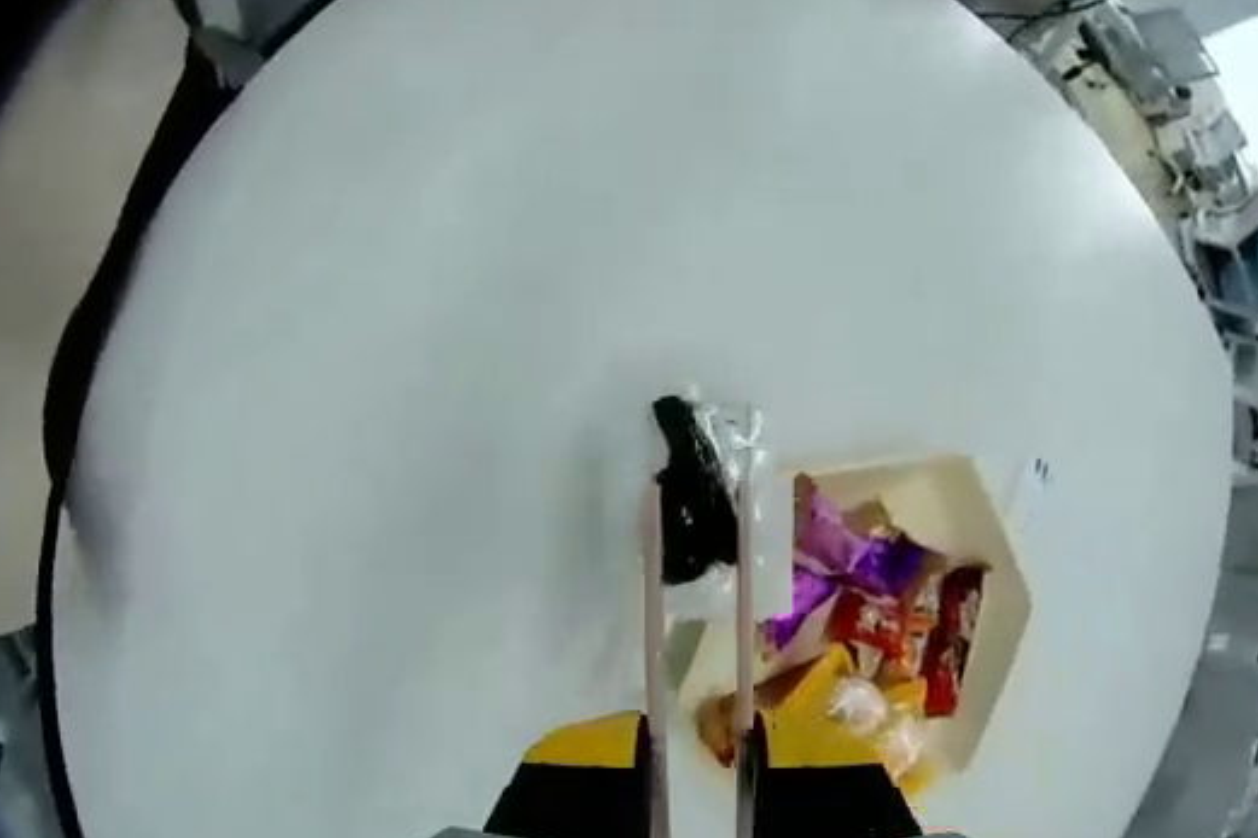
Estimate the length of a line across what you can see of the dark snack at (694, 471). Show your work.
Physical size ≈ 4.6 cm
Edge pixels: (691, 407), (701, 574)
Apparent size = √((701 − 691)² + (574 − 407)²) = 167 px
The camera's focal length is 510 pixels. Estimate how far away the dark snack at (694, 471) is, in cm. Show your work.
Distance = focal length × physical size ÷ apparent size = 510 × 4.6 ÷ 167 = 14.0 cm
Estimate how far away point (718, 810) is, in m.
0.227
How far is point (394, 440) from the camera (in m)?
0.187
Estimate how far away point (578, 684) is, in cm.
20.9
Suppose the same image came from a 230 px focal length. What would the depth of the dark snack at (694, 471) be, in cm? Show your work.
Distance = focal length × physical size ÷ apparent size = 230 × 4.6 ÷ 167 = 6.3 cm
